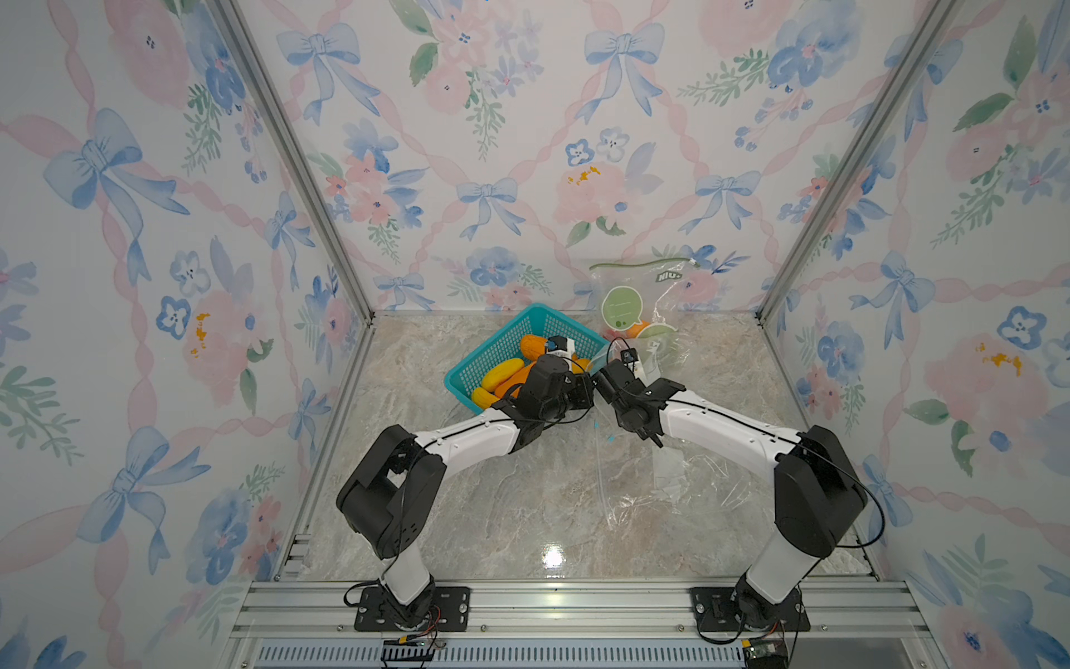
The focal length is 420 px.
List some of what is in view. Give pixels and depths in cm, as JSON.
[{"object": "aluminium front rail", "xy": [892, 611], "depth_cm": 80.9}]
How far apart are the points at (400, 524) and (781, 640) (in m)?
0.716
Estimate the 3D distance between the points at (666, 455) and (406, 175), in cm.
87.3
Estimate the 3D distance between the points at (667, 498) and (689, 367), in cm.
31.6
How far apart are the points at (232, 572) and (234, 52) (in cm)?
91.4
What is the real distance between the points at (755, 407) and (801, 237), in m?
0.449
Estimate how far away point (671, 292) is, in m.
0.998
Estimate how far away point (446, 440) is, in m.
0.536
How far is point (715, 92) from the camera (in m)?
0.823
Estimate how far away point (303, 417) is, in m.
0.950
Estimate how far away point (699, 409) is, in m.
0.588
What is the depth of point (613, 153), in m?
0.916
